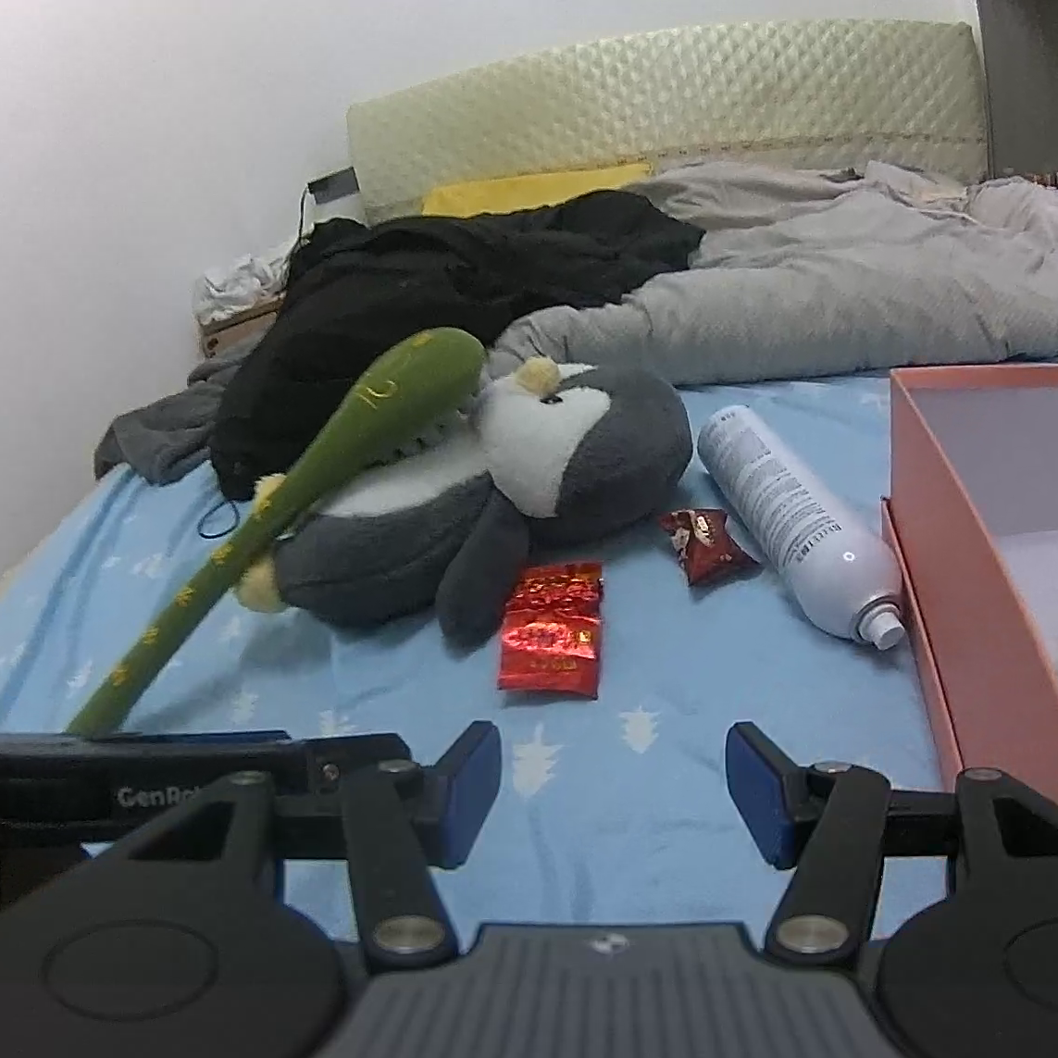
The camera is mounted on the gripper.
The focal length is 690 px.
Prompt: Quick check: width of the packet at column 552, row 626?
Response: 5.9 centimeters.

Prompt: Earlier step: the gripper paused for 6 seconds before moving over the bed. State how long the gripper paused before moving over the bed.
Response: The gripper paused for 6 seconds.

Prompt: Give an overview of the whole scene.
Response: A black gripper faces a bed with a light blue sheet patterned with white trees. A penguin plush, a long green toy, two small red packets, a white can and an open pink box lie on it. Black clothing, a grey blanket and a padded headboard are in the background.

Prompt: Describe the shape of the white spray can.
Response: A long cylinder with a rounded shoulder

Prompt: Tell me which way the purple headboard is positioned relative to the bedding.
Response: The headboard is not purple but pale yellowish-green, and it stands behind the bedding.

